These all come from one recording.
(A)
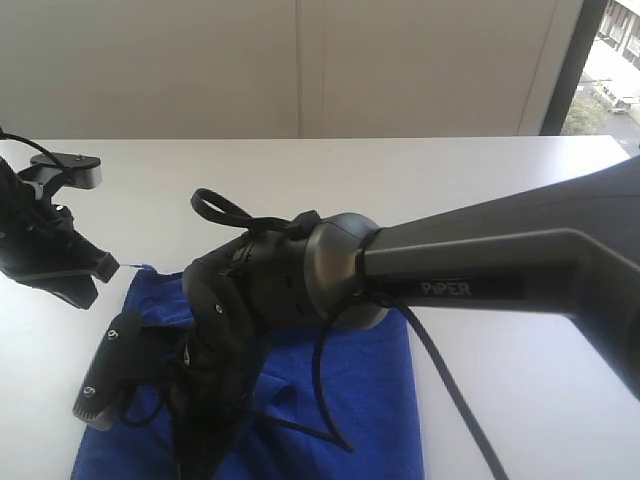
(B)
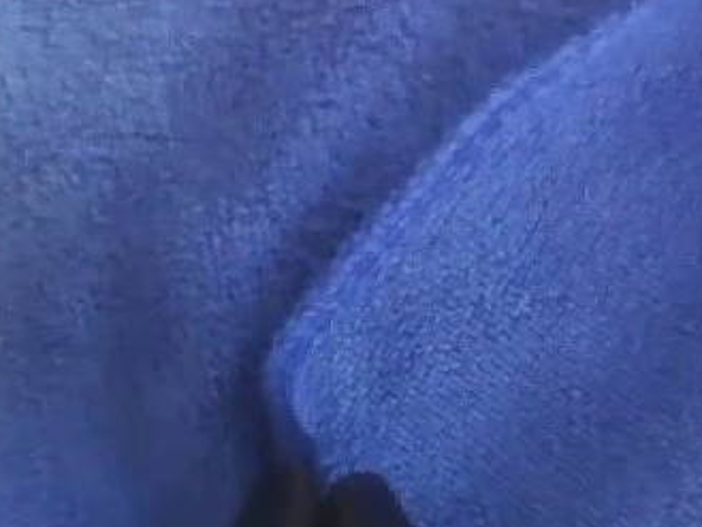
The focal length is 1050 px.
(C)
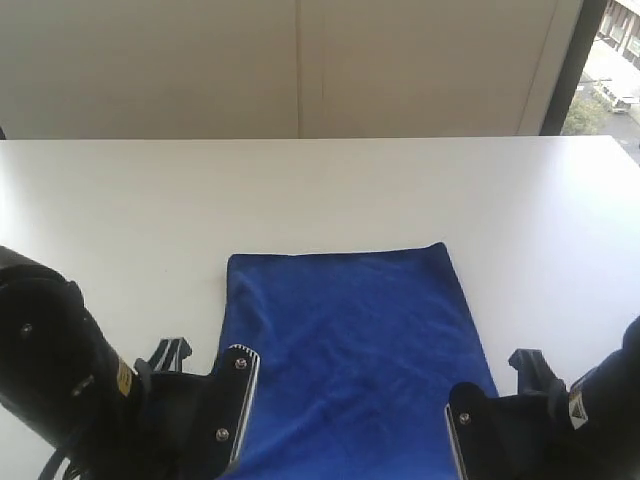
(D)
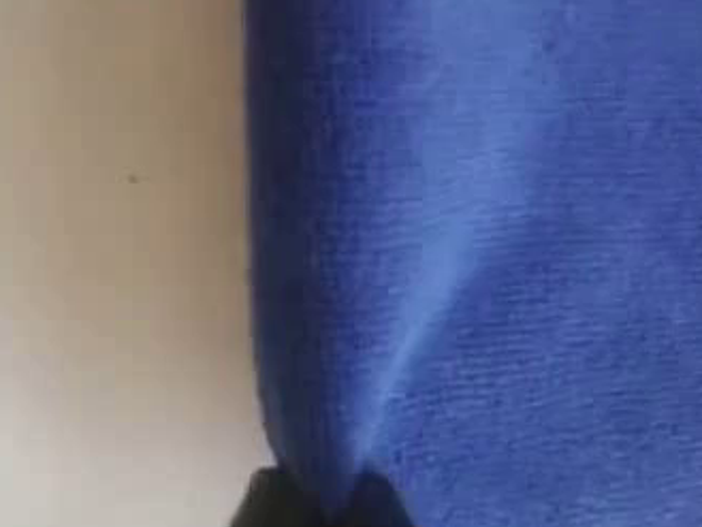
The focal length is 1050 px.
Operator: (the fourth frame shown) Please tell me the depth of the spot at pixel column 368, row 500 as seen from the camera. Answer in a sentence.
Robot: That's 4.2 inches.
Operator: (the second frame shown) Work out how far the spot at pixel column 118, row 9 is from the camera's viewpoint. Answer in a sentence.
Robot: The depth is 5.2 inches.
